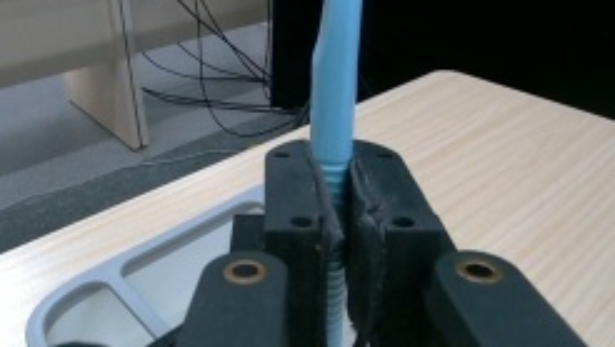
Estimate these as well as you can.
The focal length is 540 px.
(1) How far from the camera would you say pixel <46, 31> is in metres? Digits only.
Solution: 1.45
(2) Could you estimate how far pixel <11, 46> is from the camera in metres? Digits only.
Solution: 1.42
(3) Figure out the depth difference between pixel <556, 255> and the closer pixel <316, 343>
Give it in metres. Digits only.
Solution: 0.32
